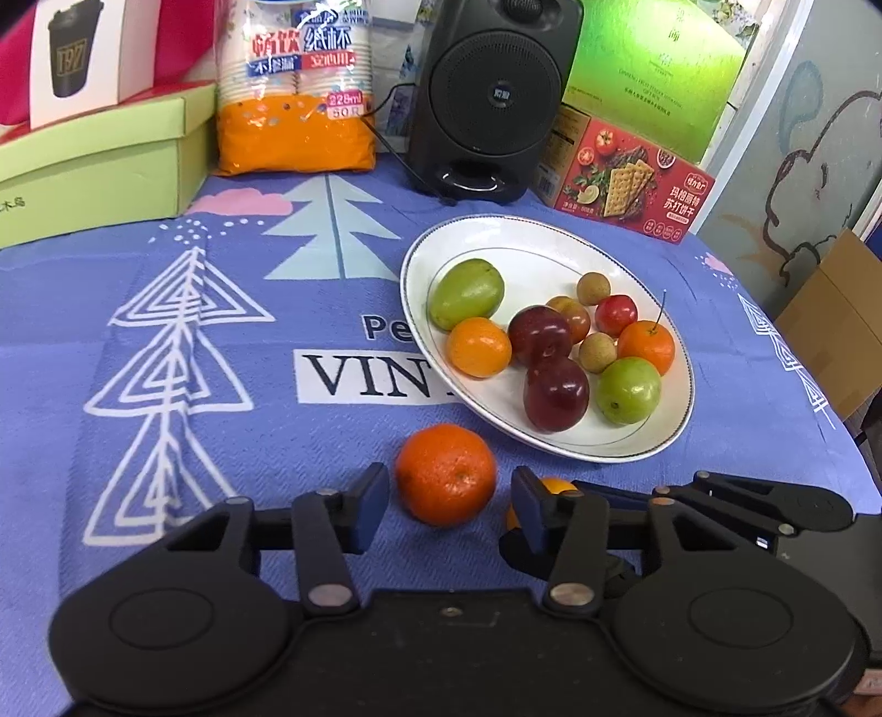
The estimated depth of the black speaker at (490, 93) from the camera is 27.3 cm.
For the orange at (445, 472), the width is 3.8 cm.
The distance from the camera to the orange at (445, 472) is 14.1 cm.
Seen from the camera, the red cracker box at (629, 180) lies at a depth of 37.1 cm.
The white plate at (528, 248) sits 29.9 cm from the camera.
